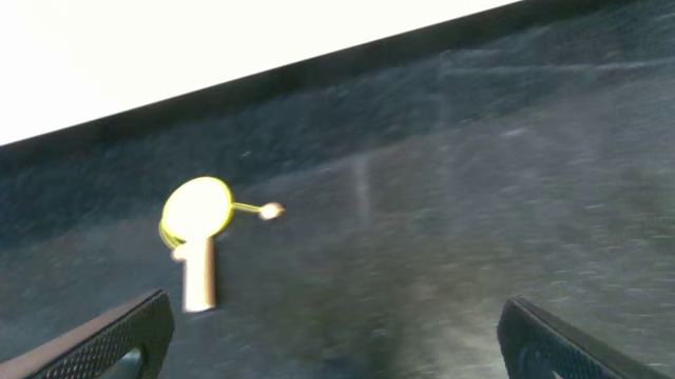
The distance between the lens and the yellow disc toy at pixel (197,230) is 0.265 meters.
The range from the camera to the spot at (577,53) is 0.293 meters.
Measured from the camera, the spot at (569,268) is 0.228 meters away.
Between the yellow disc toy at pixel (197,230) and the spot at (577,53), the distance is 0.347 meters.
